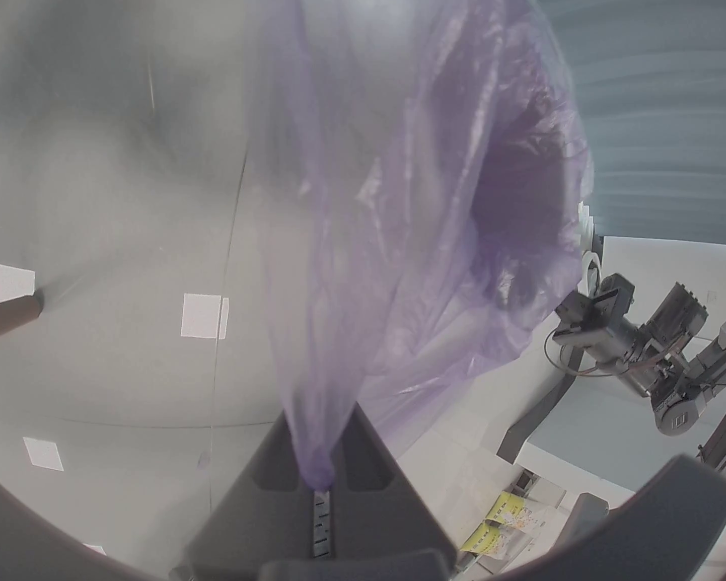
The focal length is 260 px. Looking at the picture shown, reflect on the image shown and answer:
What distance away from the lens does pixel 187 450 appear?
271 millimetres

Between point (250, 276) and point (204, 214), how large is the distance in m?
0.089

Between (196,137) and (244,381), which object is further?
(244,381)

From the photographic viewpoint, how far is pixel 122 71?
14.3cm

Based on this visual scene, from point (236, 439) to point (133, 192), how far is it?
1.095ft

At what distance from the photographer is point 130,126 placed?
0.559 ft

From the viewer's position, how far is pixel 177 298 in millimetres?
241

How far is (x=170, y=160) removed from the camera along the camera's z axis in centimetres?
20.7

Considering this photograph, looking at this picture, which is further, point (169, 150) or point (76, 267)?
point (169, 150)

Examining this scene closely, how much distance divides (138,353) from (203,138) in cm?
25.3

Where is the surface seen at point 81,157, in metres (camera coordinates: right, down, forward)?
(-0.279, -0.127, 0.146)

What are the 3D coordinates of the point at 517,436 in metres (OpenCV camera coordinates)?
(0.679, 0.638, 1.009)

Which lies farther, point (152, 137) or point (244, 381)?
point (244, 381)

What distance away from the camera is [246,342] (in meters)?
0.298

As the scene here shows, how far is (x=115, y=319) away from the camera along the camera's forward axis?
0.200 metres

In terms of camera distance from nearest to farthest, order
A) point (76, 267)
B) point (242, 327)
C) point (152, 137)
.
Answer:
point (76, 267), point (152, 137), point (242, 327)

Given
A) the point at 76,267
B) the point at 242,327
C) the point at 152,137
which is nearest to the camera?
the point at 76,267

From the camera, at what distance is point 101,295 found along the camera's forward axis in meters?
0.186

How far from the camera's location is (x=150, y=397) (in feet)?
0.777

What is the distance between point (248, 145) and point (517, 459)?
1414 mm

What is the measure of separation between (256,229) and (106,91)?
23.9 centimetres

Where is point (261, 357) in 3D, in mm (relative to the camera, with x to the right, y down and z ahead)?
(-126, 87, 313)

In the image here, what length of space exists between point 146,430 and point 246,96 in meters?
0.427
